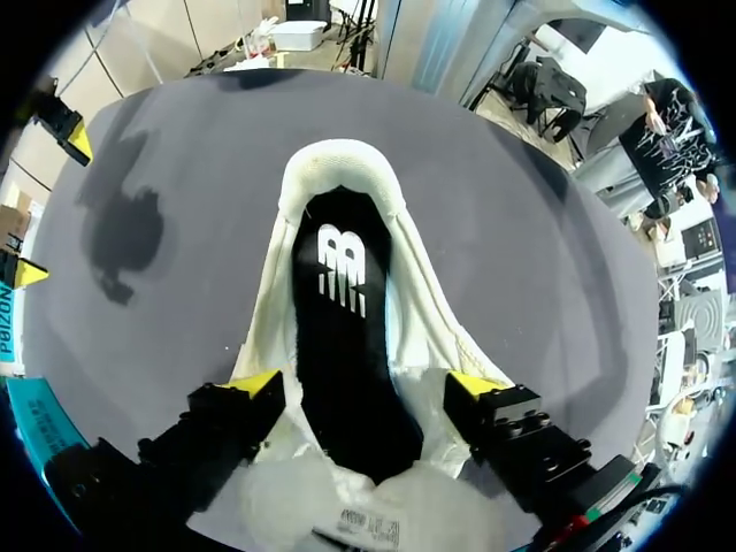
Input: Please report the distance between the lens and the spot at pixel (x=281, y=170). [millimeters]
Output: It's about 205 millimeters away.
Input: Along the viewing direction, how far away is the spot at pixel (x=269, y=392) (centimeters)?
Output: Approximately 8.0 centimeters.
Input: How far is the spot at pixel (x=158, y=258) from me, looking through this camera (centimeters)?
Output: 17.5 centimeters or so.
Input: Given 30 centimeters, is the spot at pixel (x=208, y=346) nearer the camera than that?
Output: yep
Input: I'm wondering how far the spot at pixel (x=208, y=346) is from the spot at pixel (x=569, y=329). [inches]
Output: roughly 14.9 inches
